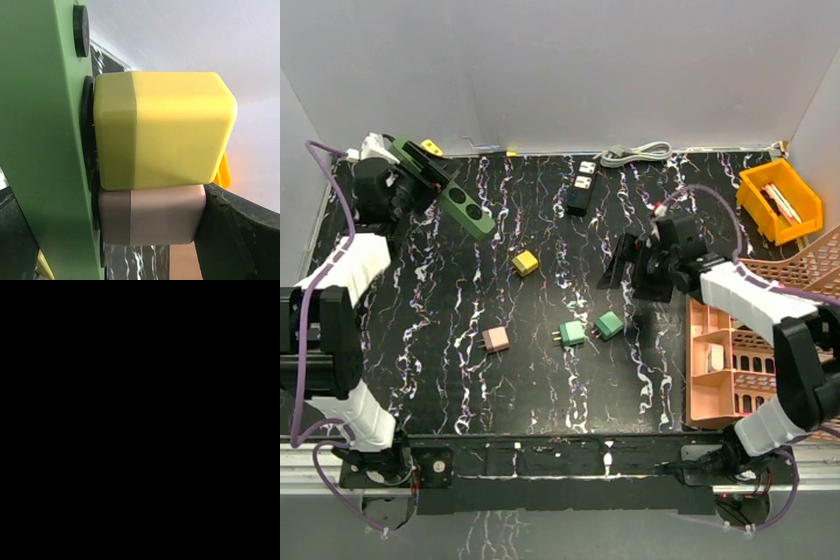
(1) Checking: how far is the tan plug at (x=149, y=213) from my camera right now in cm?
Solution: The camera is 9.8 cm from the tan plug at (x=149, y=213).
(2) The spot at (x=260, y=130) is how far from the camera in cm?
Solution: The spot at (x=260, y=130) sits about 84.0 cm away.
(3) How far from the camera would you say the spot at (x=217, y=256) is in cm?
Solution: About 9.7 cm from the camera.
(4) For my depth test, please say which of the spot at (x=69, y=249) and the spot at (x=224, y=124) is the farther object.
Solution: The farther one is the spot at (x=69, y=249).
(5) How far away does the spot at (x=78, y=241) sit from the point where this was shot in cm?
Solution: Depth: 10.1 cm.
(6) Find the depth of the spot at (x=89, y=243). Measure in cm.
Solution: 10.2 cm from the camera.
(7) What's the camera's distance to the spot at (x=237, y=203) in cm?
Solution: 9.4 cm.
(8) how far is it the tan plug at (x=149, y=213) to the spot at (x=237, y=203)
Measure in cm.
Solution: The distance is about 3.2 cm.
